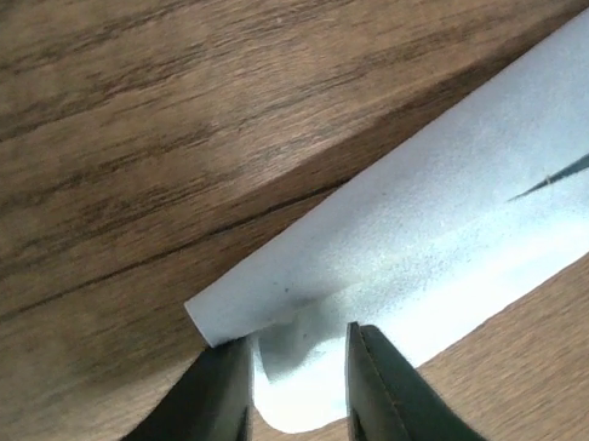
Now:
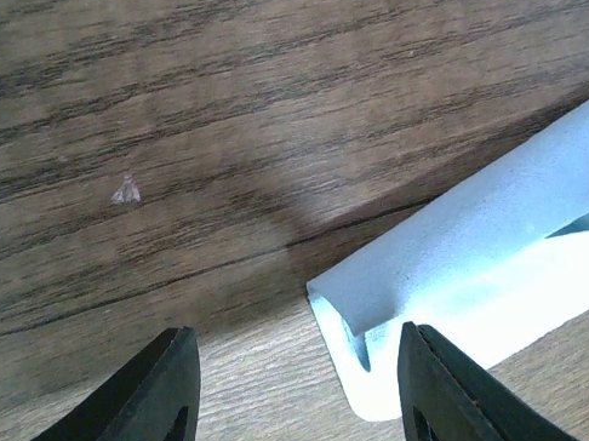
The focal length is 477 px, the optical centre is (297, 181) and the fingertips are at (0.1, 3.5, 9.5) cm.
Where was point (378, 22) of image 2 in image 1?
out of view
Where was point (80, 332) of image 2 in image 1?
out of view
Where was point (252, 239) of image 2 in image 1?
[115, 252]
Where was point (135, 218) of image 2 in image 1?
out of view
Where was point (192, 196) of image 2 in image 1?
[31, 213]
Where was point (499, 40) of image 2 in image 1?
out of view
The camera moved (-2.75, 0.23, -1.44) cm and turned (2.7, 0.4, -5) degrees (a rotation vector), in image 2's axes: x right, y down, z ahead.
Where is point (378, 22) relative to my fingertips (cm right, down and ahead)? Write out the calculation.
Same point in image 1: out of view, so can't triangulate
Depth by eye ≈ 10.3 cm
Right of the camera = (x − centre x) × depth ÷ focal length = (378 − 297) × 10.3 ÷ 477 = 1.7 cm
Down from the camera = (y − centre y) × depth ÷ focal length = (22 − 181) × 10.3 ÷ 477 = -3.4 cm
From the fingertips = (right, down, depth) − fingertips = (1.7, -3.4, 10.3) − (0.1, 3.5, 9.5) = (1.6, -6.9, 0.8) cm
Would the fingertips close on that exact spot? no
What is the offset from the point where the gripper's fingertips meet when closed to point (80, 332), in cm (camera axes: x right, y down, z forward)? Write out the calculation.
Same point in image 1: out of view, so can't triangulate
Depth by eye ≈ 9.9 cm
Right of the camera = (x − centre x) × depth ÷ focal length = (80 − 297) × 9.9 ÷ 477 = -4.5 cm
Down from the camera = (y − centre y) × depth ÷ focal length = (332 − 181) × 9.9 ÷ 477 = 3.1 cm
From the fingertips = (right, down, depth) − fingertips = (-4.5, 3.1, 9.9) − (0.1, 3.5, 9.5) = (-4.6, -0.4, 0.4) cm
Would the fingertips close on that exact spot? maybe
